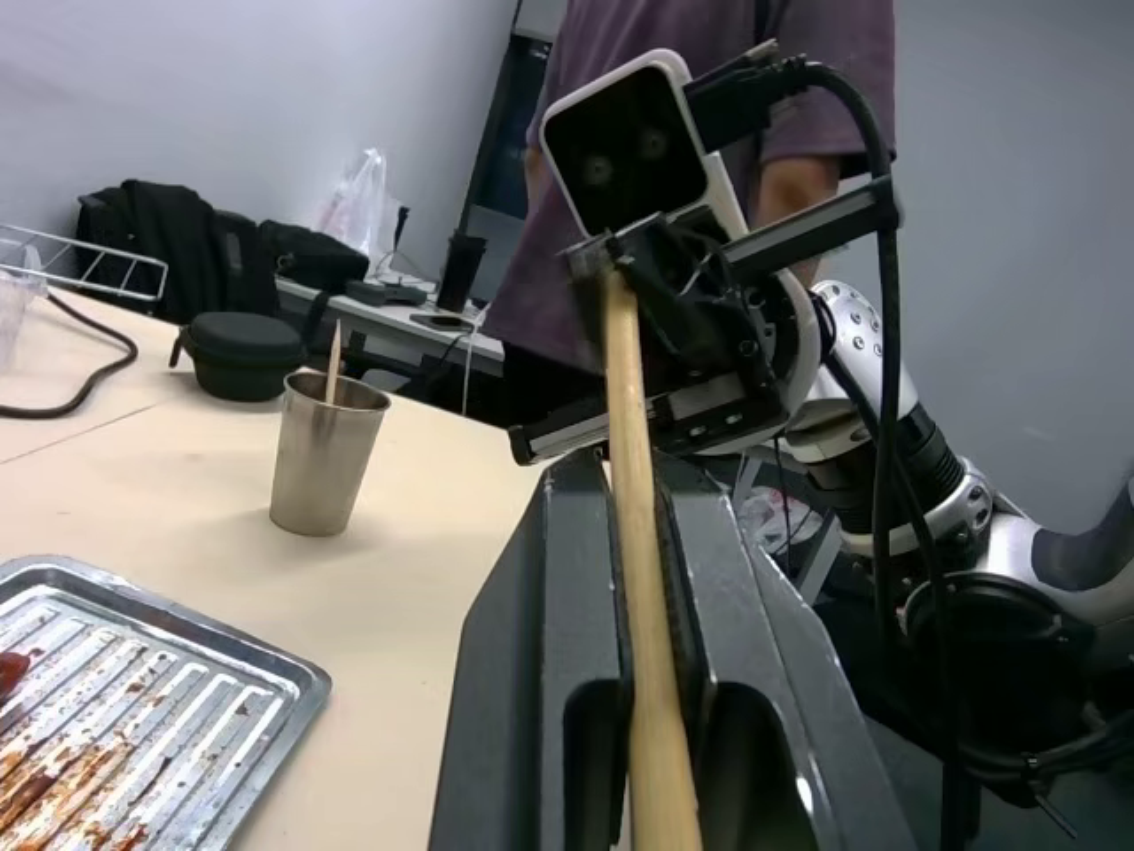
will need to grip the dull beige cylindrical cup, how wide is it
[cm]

approx. 5.1 cm

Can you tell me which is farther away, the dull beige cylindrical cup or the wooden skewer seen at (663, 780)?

the dull beige cylindrical cup

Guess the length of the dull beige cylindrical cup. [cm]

approx. 10.3 cm

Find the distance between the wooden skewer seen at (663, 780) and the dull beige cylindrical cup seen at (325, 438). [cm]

approx. 37.9 cm

